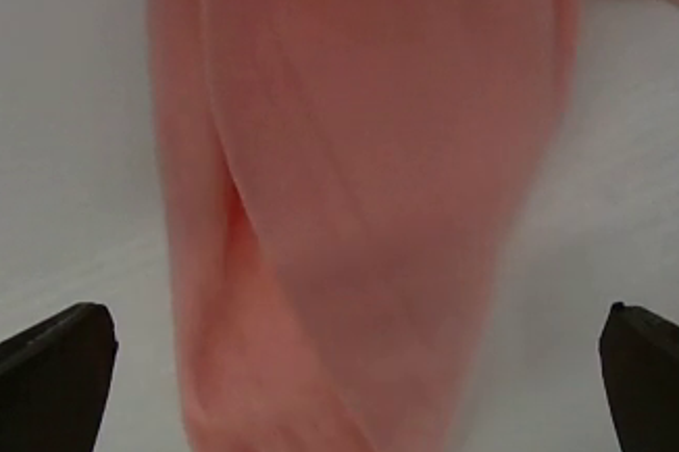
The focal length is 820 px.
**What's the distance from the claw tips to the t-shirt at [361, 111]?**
7.6 centimetres

